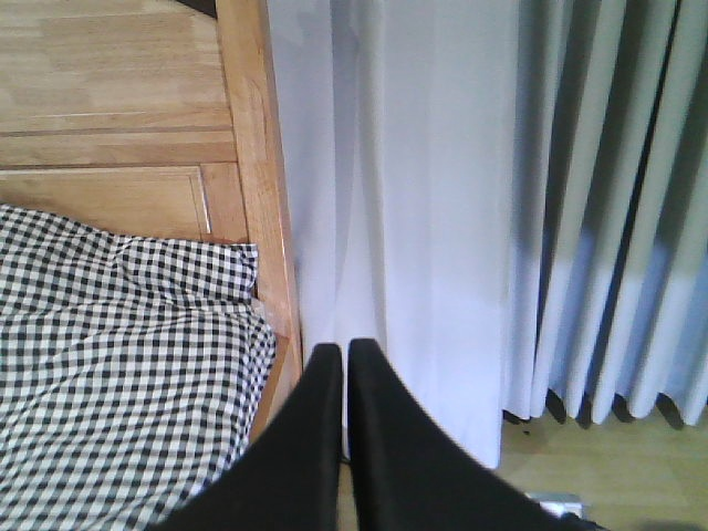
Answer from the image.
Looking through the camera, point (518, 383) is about 126.8 centimetres away.
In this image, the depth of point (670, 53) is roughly 93.3 centimetres.
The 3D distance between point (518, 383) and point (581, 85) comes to 66.9 centimetres.
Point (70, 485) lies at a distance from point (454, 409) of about 73.9 centimetres.
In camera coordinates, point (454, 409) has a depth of 111.7 centimetres.
